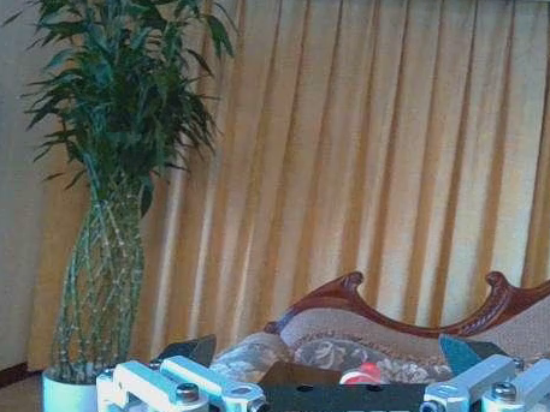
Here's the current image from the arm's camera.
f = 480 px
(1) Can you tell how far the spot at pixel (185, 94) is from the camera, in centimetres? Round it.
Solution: 203 centimetres or so.
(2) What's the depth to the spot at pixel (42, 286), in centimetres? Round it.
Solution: It's 275 centimetres away.
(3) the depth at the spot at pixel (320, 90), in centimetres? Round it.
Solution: Close to 257 centimetres.
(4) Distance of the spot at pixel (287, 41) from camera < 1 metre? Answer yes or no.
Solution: no
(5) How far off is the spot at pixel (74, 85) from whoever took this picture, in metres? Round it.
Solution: About 1.89 metres.
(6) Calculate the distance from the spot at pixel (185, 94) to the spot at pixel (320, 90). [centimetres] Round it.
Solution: About 84 centimetres, straight-line.
